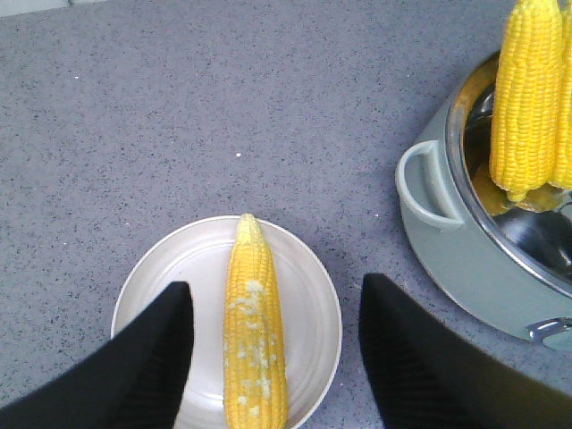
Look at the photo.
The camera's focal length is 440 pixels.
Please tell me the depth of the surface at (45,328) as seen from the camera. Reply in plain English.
The camera's distance to the surface at (45,328) comes out to 40.1 centimeters.
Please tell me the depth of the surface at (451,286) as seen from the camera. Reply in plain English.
The camera's distance to the surface at (451,286) comes out to 37.5 centimeters.
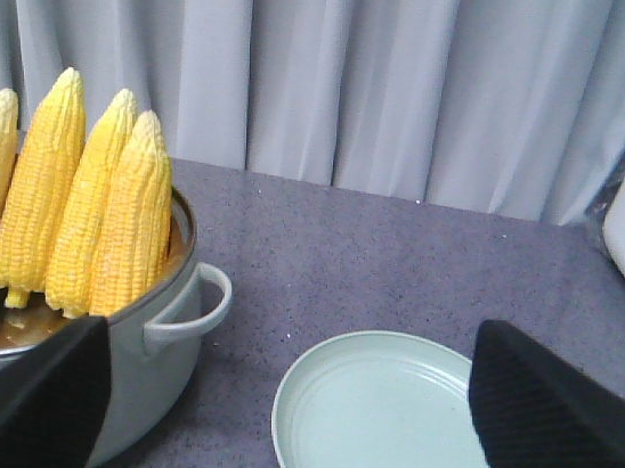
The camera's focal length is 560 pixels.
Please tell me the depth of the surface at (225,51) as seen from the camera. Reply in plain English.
The camera's distance to the surface at (225,51) comes out to 69.8 centimeters.
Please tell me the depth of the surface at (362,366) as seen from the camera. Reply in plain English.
The camera's distance to the surface at (362,366) comes out to 48.8 centimeters.
